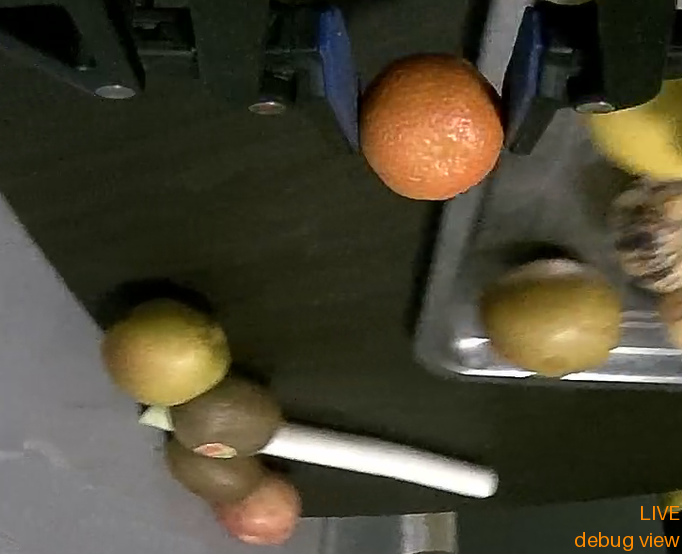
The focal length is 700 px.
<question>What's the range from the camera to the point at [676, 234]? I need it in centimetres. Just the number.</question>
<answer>24.0</answer>
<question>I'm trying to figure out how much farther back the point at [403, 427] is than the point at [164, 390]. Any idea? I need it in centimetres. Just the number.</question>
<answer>12.1</answer>
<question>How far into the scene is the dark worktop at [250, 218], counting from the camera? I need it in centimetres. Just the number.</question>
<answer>30.9</answer>
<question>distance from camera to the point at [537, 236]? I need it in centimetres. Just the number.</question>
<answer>30.7</answer>
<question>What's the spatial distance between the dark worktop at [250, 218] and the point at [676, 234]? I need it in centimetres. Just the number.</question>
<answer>17.8</answer>
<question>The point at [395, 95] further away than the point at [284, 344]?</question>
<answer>Nope.</answer>
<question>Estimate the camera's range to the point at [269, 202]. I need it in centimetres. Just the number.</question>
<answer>30.1</answer>
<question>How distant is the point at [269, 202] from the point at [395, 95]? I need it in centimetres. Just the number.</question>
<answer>17.6</answer>
